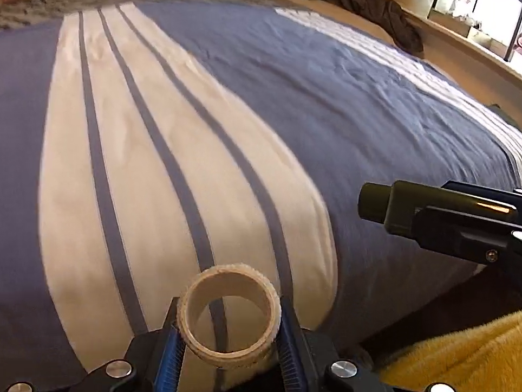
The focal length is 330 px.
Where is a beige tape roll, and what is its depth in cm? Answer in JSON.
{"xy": [221, 281], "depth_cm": 11.3}
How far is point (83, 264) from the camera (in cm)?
18.5
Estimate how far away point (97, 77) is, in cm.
37.0
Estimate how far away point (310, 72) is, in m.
0.43
